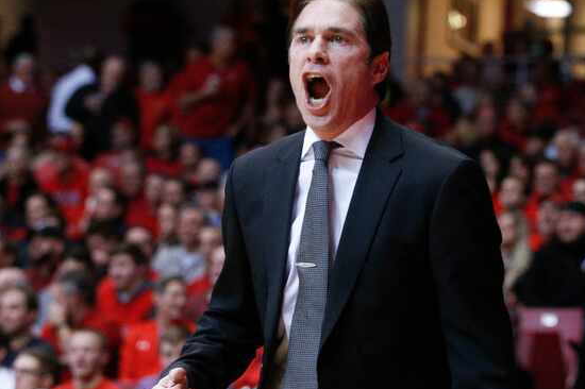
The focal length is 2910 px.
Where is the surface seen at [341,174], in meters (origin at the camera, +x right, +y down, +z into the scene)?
(0.10, -0.04, 5.94)

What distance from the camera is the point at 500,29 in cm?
3570

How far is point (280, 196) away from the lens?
597cm

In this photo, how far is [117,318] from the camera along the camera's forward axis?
18446 millimetres

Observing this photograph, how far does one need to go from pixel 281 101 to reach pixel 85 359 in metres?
13.4

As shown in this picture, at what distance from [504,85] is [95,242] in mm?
11300

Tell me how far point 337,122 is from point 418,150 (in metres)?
0.17

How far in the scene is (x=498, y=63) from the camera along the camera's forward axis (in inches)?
1294

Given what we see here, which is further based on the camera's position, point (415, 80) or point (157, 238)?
point (415, 80)

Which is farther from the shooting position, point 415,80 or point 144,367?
point 415,80

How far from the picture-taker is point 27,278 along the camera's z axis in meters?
19.7

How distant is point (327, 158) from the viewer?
19.5 ft

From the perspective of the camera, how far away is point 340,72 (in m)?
5.78

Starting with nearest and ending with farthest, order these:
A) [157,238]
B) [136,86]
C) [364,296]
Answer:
[364,296] < [157,238] < [136,86]

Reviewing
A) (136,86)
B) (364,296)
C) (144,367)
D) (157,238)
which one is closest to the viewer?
(364,296)

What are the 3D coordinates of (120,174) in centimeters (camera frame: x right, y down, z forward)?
(-140, -16, 2377)

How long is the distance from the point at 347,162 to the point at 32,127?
2211cm

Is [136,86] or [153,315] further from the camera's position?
[136,86]

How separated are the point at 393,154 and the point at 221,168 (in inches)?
809

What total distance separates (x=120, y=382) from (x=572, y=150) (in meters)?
7.83

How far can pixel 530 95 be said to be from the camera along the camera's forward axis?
28795 mm

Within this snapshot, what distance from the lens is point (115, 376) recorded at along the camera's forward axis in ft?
57.2

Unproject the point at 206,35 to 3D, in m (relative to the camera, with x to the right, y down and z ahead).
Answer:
(-1.13, -2.10, 38.49)
